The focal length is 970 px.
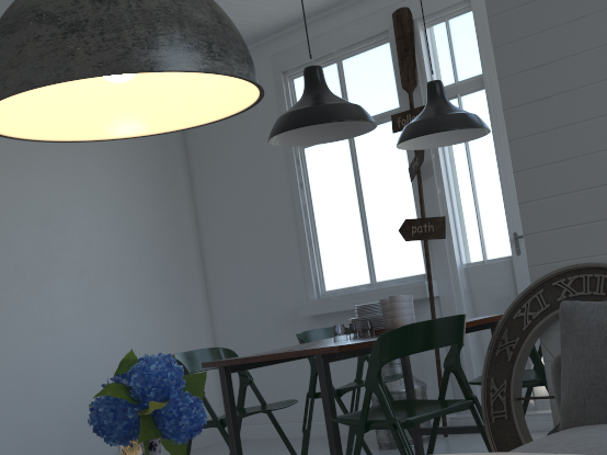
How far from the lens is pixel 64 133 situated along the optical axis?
234cm

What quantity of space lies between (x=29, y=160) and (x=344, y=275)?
2935 mm

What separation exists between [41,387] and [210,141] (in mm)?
2855

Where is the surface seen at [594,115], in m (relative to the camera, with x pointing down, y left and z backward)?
(-0.49, -1.27, -4.18)

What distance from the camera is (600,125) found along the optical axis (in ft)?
13.6

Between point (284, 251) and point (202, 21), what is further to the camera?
point (284, 251)

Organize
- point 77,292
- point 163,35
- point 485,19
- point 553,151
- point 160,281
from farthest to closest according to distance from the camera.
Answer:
1. point 160,281
2. point 77,292
3. point 485,19
4. point 553,151
5. point 163,35

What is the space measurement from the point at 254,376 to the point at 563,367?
597 centimetres

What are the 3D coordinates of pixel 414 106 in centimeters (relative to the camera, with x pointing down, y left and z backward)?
(-97, -90, -783)

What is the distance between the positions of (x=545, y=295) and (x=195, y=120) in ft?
7.94

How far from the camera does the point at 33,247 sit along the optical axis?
28.2ft

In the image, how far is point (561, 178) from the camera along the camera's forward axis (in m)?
4.30

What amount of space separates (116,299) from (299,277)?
1.70 metres

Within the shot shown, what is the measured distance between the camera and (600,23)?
4.14 meters

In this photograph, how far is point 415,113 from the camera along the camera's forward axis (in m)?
7.67

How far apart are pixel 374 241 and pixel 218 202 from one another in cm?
199

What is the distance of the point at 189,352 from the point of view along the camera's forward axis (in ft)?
20.2

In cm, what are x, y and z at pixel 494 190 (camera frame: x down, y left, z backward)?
(-29, -147, -740)

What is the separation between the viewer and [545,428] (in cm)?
690

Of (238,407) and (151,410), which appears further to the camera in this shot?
(238,407)

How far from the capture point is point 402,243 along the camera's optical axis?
26.5ft

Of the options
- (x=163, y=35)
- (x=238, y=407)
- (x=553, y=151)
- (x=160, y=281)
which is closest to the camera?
(x=163, y=35)
